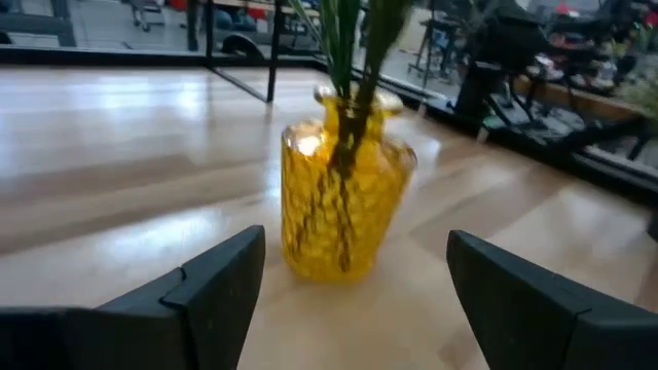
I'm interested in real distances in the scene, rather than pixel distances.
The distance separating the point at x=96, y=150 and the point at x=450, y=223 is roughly 302 mm.
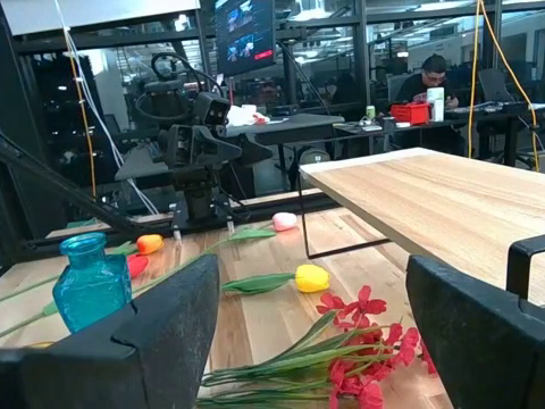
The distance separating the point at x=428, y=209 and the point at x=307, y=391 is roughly 185 mm.
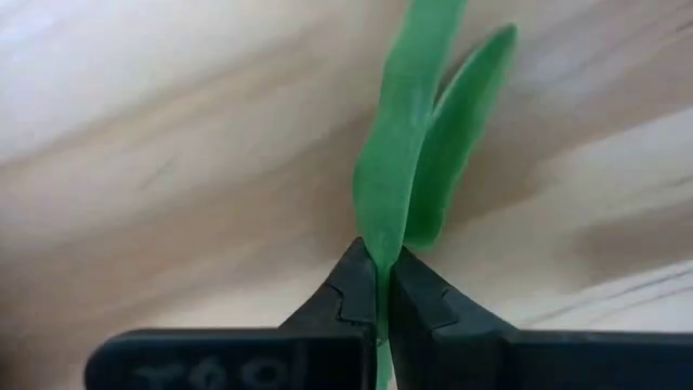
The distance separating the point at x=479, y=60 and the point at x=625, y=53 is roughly 36 mm.
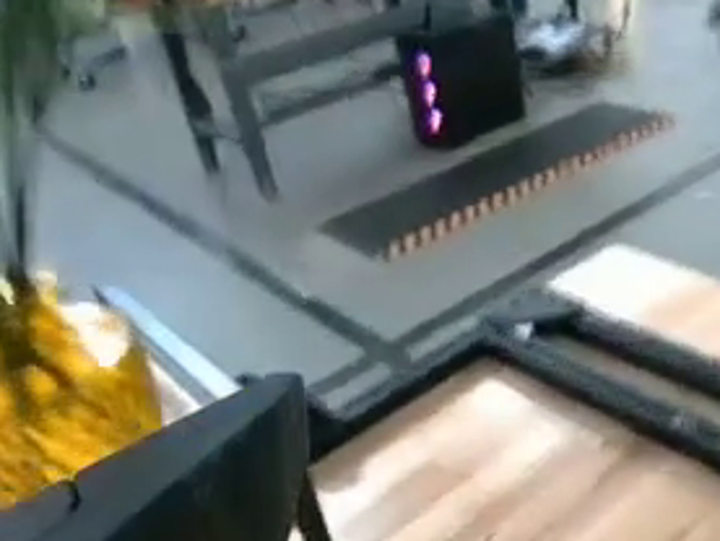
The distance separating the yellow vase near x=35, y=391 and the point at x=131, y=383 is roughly 30 mm.
